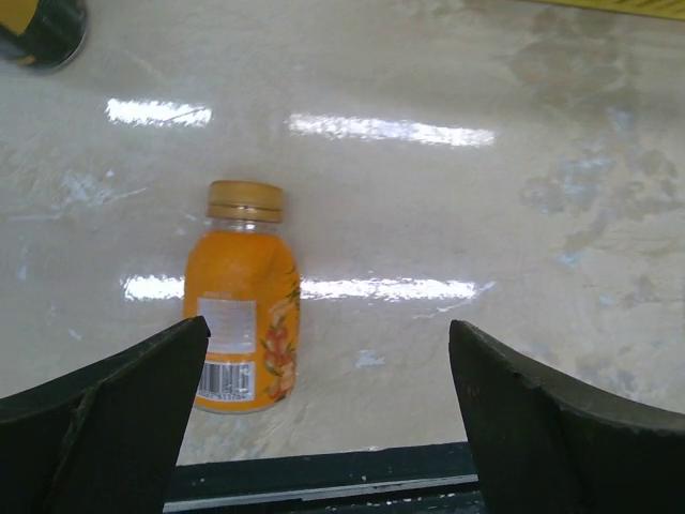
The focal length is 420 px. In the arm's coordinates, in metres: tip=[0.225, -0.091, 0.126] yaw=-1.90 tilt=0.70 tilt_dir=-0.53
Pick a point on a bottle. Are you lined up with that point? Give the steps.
Bottle: pixel (241, 272)
Where the gripper would land if lowered straight down: (301, 269)
Gap right in the picture ~ -0.034 m
Gap up in the picture ~ 0.009 m
Picture right, in the arm's axes = (cos(yaw), sin(yaw)) = (cos(-1.90), sin(-1.90)) = (-0.323, -0.946)
Picture up, in the arm's axes = (-sin(yaw), cos(yaw)) = (0.946, -0.323)
Move = gap right * picture right + gap up * picture up = -0.034 * (-0.323, -0.946) + 0.009 * (0.946, -0.323) = (0.019, 0.029) m
Target = tip + move = (0.225, -0.091) + (0.019, 0.029) = (0.244, -0.062) m
Length of the move = sqrt(0.019**2 + 0.029**2) = 0.035 m
Lined up (within 0.02 m)? 0.035 >= 0.02, so no
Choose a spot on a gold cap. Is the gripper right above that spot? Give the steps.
Gold cap: pixel (233, 198)
Where the gripper would land if lowered straight down: (301, 269)
Gap right in the picture ~ -0.037 m
Gap up in the picture ~ 0.044 m
Picture right, in the arm's axes = (cos(yaw), sin(yaw)) = (cos(-1.90), sin(-1.90)) = (-0.323, -0.946)
Picture up, in the arm's axes = (-sin(yaw), cos(yaw)) = (0.946, -0.323)
Move = gap right * picture right + gap up * picture up = -0.037 * (-0.323, -0.946) + 0.044 * (0.946, -0.323) = (0.054, 0.021) m
Target = tip + move = (0.225, -0.091) + (0.054, 0.021) = (0.279, -0.070) m
Length of the move = sqrt(0.054**2 + 0.021**2) = 0.058 m
Lined up (within 0.02 m)? 0.058 >= 0.02, so no
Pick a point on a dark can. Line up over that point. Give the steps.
Dark can: pixel (41, 31)
Where the gripper would land if lowered straight down: (301, 269)
Gap right in the picture ~ -0.117 m
Gap up in the picture ~ 0.116 m
Picture right, in the arm's axes = (cos(yaw), sin(yaw)) = (cos(-1.90), sin(-1.90)) = (-0.323, -0.946)
Picture up, in the arm's axes = (-sin(yaw), cos(yaw)) = (0.946, -0.323)
Move = gap right * picture right + gap up * picture up = -0.117 * (-0.323, -0.946) + 0.116 * (0.946, -0.323) = (0.148, 0.073) m
Target = tip + move = (0.225, -0.091) + (0.148, 0.073) = (0.373, -0.018) m
Length of the move = sqrt(0.148**2 + 0.073**2) = 0.165 m
Lined up before the move (within 0.02 m)? 0.165 >= 0.02, so no
